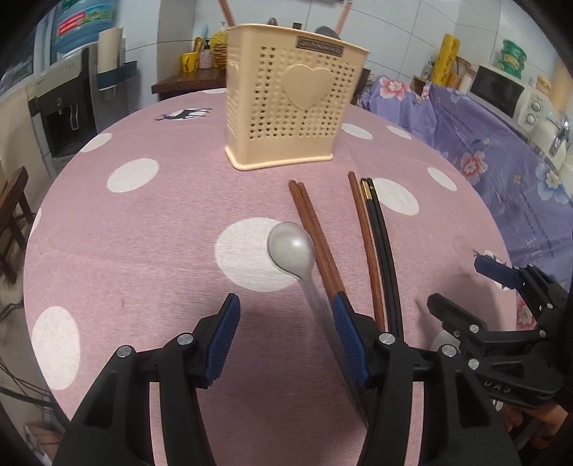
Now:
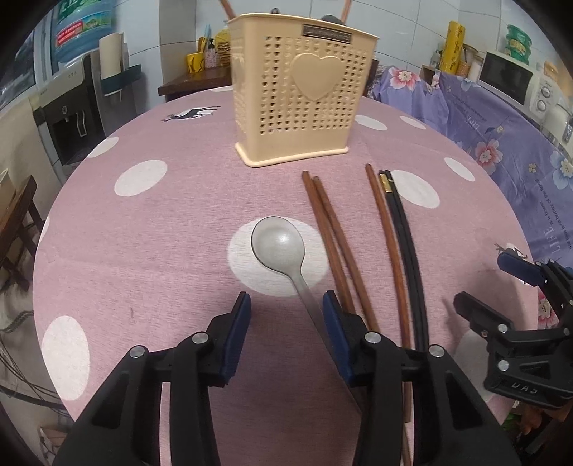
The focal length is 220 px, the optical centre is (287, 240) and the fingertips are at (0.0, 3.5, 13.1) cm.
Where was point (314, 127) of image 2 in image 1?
[301, 135]
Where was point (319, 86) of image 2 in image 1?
[309, 96]
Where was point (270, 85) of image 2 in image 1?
[262, 93]
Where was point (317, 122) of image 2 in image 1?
[304, 130]
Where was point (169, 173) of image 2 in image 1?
[161, 172]
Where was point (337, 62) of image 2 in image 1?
[327, 73]
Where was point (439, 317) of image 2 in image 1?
[414, 316]
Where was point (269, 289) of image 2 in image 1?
[254, 285]
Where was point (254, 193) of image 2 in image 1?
[242, 195]
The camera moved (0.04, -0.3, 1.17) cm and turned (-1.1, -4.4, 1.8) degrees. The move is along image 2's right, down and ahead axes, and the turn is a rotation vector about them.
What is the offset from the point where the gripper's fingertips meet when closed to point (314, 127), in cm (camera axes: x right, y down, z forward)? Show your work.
Same point in image 1: (301, 135)
Lens distortion: too large to triangulate
Estimated depth ≈ 21.0 cm
Right of the camera ≈ 2.9 cm
Down from the camera ≈ -11.9 cm
Offset = (right, down, depth) - fingertips = (2.9, -11.9, 21.0) - (0.0, 3.5, 13.1) = (2.9, -15.4, 7.9) cm
Between the fingers? no
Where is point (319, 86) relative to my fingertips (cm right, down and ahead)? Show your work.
Same point in image 1: (309, 96)
Lens distortion: too large to triangulate
Estimated depth ≈ 16.8 cm
Right of the camera ≈ 3.1 cm
Down from the camera ≈ -14.5 cm
Offset = (right, down, depth) - fingertips = (3.1, -14.5, 16.8) - (0.0, 3.5, 13.1) = (3.1, -18.0, 3.7) cm
Between the fingers? no
